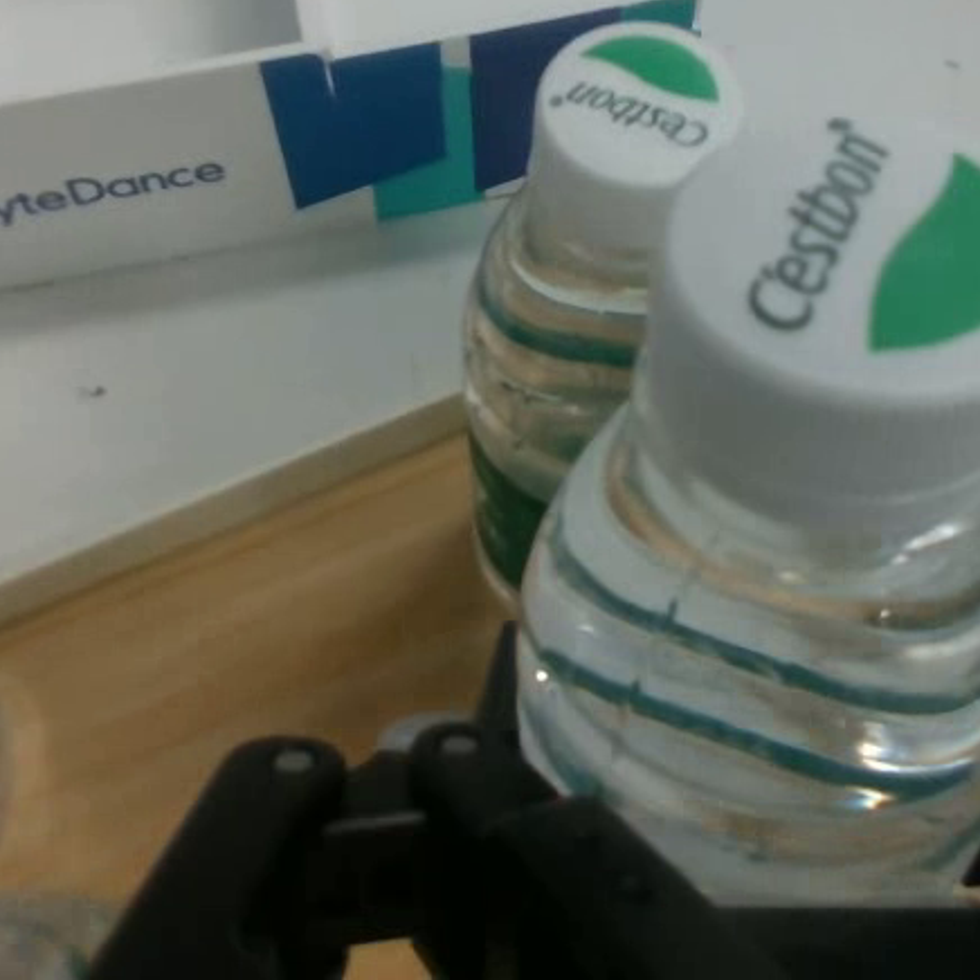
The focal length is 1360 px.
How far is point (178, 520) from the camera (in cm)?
36.6
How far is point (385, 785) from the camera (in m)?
0.135
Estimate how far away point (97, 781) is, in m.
0.346
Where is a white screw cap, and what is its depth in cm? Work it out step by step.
Position in the image: (637, 102)
Opposite edges: (625, 247), (648, 24)
Apparent size = sqrt((648 - 625)^2 + (247 - 24)^2) = 224 px
Real size: about 3.4 cm
Depth = focal length * real size / apparent size = 1360 * 3.4 / 224 = 20.6 cm
